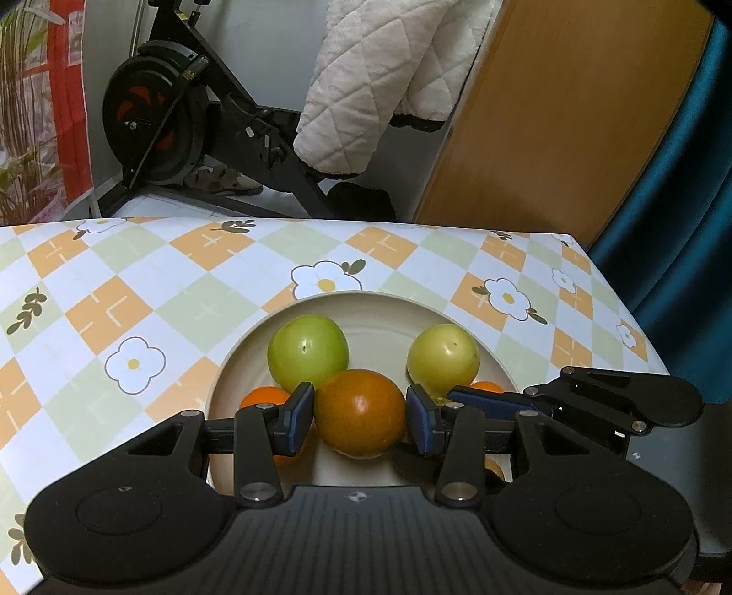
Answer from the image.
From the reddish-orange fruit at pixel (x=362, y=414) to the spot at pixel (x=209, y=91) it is 1051 mm.
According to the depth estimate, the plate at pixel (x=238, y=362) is 181 mm from the camera.
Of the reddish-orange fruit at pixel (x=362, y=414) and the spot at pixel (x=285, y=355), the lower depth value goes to the reddish-orange fruit at pixel (x=362, y=414).
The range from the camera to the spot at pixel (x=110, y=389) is 167 mm.
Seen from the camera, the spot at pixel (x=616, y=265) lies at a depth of 481 mm.
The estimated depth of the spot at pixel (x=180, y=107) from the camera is 755 mm.
